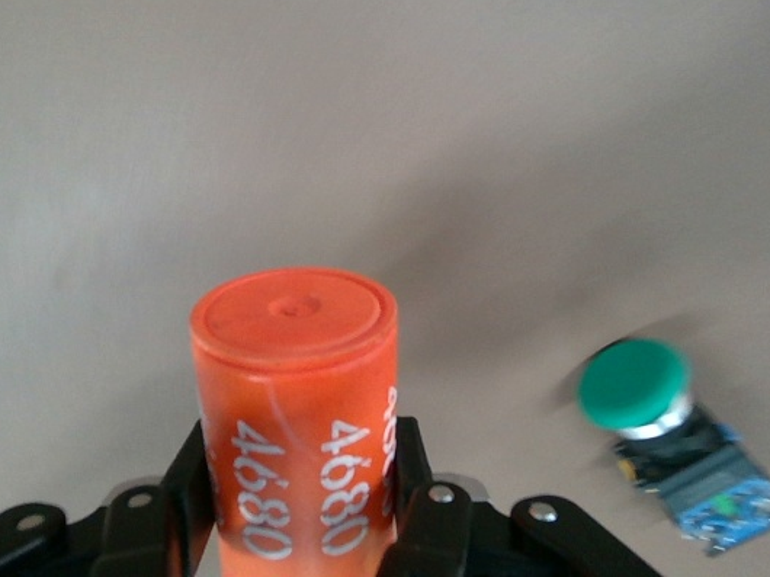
the green button at (631, 384) real width - 3.8 centimeters
dist the orange cylinder at (295, 343) to the green button at (631, 384) - 14.0 centimeters
